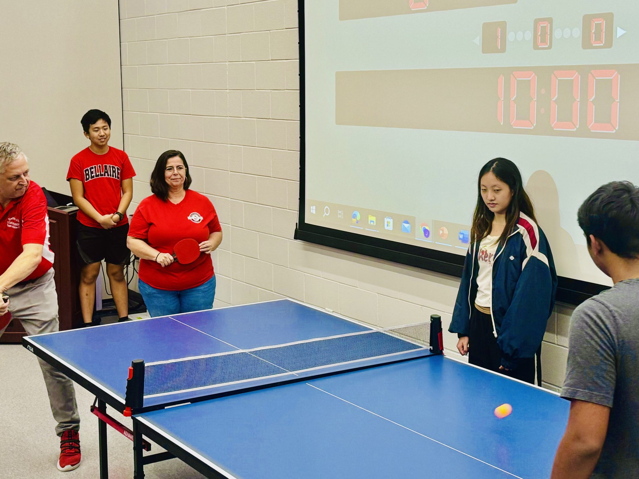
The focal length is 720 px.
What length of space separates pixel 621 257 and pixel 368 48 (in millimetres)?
2828

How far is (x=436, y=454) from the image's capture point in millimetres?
2084

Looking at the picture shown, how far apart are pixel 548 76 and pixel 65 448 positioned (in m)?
2.95

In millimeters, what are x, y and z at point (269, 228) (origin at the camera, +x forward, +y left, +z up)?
(5137, 354, 79)

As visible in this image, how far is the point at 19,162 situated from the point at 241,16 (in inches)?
95.7

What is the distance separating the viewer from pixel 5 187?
10.9 feet

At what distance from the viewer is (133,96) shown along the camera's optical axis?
655cm

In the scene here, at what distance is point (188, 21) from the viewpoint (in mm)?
5774

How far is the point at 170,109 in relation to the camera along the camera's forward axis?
20.0 feet

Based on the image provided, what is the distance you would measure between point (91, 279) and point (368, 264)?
8.18 feet

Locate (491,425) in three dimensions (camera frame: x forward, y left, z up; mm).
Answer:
(2291, -547, -590)

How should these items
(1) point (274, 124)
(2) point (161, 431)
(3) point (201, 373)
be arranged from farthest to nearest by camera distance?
(1) point (274, 124) → (3) point (201, 373) → (2) point (161, 431)

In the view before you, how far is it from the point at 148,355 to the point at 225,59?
9.77 ft

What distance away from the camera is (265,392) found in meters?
2.62

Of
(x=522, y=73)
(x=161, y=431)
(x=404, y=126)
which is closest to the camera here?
(x=161, y=431)

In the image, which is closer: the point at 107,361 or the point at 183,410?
the point at 183,410

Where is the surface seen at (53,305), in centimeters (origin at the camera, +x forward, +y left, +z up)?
(365, 135, -33)

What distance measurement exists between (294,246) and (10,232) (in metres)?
1.99

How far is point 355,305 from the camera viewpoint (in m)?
4.52

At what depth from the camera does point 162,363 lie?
2678 mm

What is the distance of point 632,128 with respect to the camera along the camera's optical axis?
293 centimetres

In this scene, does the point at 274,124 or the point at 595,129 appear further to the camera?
the point at 274,124
